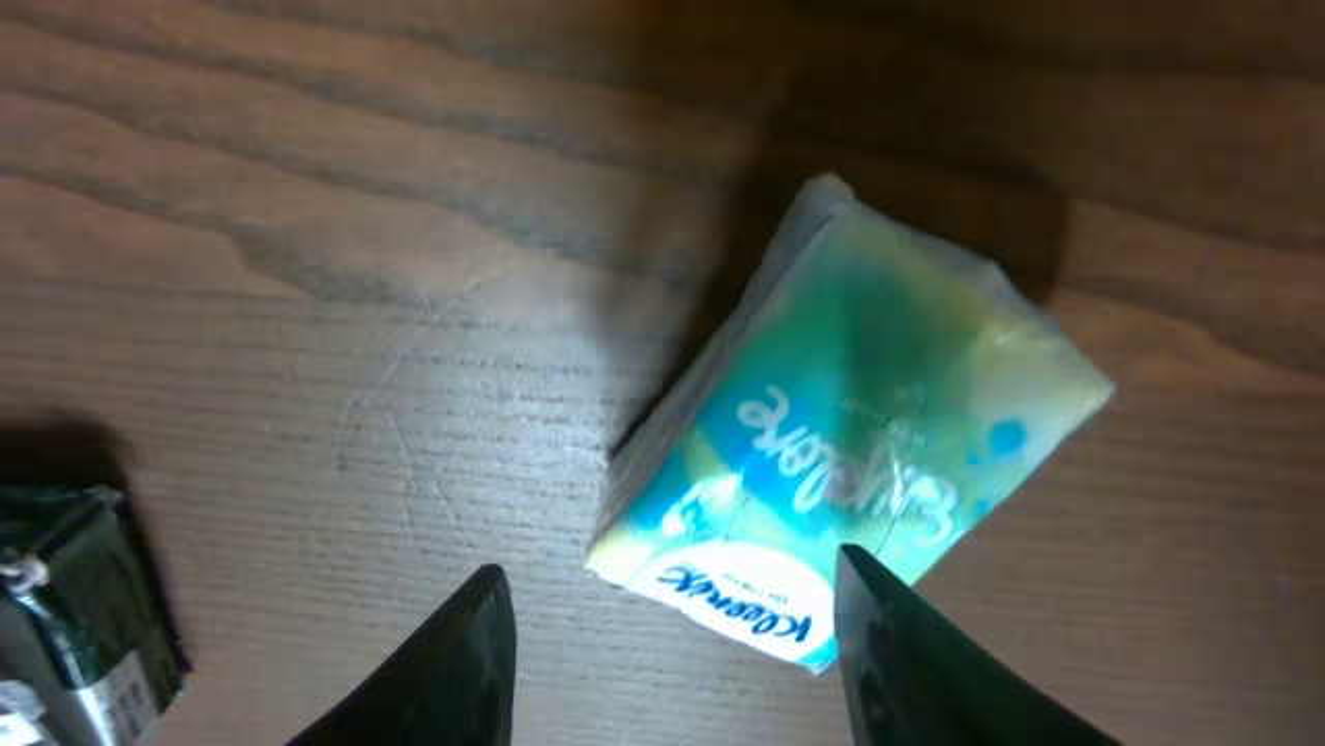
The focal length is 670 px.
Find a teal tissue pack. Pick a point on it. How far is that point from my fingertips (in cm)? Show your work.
Where the fingertips would meet: pixel (655, 617), depth ~ 9.5 cm
Teal tissue pack: pixel (876, 400), depth ~ 9.8 cm
Forward = object depth - fingertip depth = 9.8 - 9.5 = 0.3 cm
Right of the fingertips ~ 3.2 cm
Down from the fingertips ~ -3.0 cm
Distance = sqrt(forward**2 + right**2 + down**2) = sqrt(0.3**2 + 3.2**2 + (-3.0)**2) = 4.4 cm
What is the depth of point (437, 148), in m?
0.113
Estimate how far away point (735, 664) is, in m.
0.161
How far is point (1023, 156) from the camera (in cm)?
11.0
